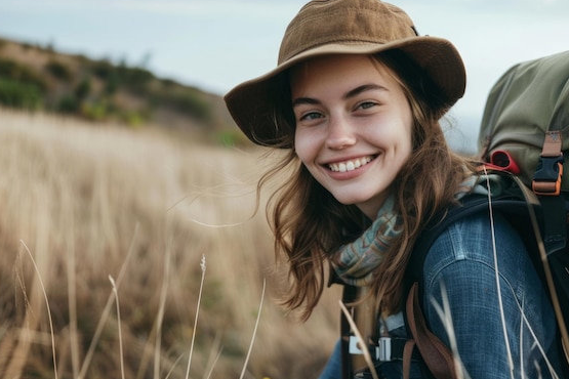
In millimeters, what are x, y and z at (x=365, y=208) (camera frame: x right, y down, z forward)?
(279, 65, 2173)

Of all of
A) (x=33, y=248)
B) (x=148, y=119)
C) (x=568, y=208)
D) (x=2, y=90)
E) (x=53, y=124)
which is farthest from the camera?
(x=148, y=119)

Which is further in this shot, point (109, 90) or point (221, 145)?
point (109, 90)

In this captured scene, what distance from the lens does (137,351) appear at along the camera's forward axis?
145 inches

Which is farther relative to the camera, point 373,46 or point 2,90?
point 2,90

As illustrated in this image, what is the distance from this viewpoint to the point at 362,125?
76.1 inches

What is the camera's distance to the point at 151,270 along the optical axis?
433cm

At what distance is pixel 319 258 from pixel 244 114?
60 centimetres

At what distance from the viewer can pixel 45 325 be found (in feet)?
10.9

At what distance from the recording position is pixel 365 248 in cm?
194

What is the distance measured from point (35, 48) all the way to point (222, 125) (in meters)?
9.31

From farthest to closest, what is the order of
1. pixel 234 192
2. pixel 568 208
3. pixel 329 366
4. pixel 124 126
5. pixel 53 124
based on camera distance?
pixel 124 126 > pixel 53 124 > pixel 234 192 > pixel 329 366 > pixel 568 208

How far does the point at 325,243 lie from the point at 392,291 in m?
0.58

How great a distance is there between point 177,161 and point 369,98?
669cm

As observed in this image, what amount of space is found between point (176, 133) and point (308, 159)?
63.0 ft

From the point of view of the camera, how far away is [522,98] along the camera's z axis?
1947 mm

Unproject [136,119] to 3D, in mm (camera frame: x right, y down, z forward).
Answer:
(-4986, -2372, 21255)

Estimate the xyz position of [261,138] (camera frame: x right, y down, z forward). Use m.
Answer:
(-0.09, -0.19, 2.38)

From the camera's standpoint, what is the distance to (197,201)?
5705 millimetres

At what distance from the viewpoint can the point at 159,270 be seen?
14.2 feet

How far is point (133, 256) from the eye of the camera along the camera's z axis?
14.2 ft

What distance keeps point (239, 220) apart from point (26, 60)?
2193 cm

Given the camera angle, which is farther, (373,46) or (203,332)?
(203,332)
